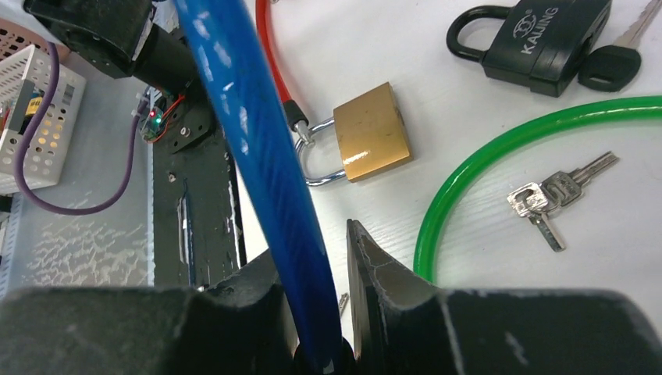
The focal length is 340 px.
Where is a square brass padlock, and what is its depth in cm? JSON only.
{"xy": [373, 141], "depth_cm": 24.7}
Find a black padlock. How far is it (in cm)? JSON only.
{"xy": [548, 34], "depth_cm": 19.5}
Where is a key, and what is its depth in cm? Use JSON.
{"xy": [612, 64], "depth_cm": 19.2}
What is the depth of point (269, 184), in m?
0.063
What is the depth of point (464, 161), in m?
0.219
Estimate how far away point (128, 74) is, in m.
0.339
